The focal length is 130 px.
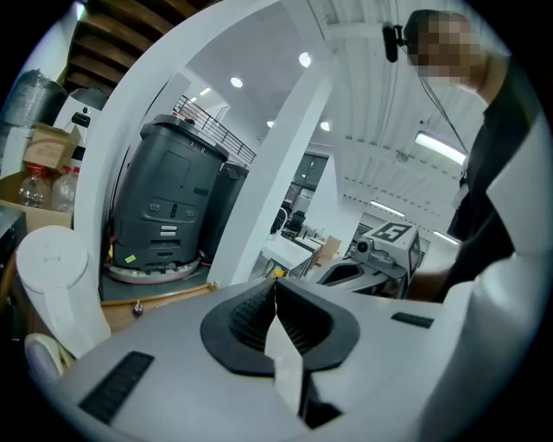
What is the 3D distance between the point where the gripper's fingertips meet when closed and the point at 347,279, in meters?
0.099

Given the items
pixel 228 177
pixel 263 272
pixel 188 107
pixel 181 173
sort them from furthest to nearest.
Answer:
1. pixel 188 107
2. pixel 263 272
3. pixel 228 177
4. pixel 181 173

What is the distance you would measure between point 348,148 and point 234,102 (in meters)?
5.005

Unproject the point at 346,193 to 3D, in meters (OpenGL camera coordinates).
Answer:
(2.997, 0.963, -5.003)

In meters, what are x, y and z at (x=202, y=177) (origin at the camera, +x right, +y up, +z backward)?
(-0.465, 0.256, -0.763)

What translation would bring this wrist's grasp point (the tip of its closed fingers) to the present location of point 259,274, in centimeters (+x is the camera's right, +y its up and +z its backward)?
(-19.2, -66.6, -143.1)

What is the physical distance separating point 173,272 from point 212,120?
6.114 m

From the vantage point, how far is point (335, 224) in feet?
17.351

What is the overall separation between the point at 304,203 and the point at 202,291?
619.2 centimetres

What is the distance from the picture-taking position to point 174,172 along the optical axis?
59.6cm

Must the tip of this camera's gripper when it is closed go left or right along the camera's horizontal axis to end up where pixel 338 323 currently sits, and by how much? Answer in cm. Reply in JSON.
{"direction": "right", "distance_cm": 2.4}

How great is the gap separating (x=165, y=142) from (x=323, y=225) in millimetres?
5714

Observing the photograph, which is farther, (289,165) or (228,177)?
(228,177)

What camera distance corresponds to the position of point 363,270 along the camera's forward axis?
156 mm

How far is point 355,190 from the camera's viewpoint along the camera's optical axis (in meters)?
4.188

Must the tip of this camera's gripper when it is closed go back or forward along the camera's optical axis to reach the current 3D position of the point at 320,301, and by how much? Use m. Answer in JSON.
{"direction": "back", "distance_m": 0.041}

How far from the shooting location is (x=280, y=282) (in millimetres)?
98

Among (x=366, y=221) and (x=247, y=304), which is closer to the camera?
(x=247, y=304)

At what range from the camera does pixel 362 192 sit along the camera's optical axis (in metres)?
4.119

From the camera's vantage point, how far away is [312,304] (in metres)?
0.069

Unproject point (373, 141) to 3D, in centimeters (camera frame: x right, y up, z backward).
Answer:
(178.9, 136.6, -181.0)

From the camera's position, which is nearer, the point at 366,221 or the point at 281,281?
the point at 281,281

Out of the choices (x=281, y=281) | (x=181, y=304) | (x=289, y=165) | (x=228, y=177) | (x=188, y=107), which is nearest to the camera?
(x=181, y=304)

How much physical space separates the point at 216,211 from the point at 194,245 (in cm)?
38.4

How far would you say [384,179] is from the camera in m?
2.688

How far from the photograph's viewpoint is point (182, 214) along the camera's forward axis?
72.8 centimetres

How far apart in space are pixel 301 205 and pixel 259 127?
14.398 ft
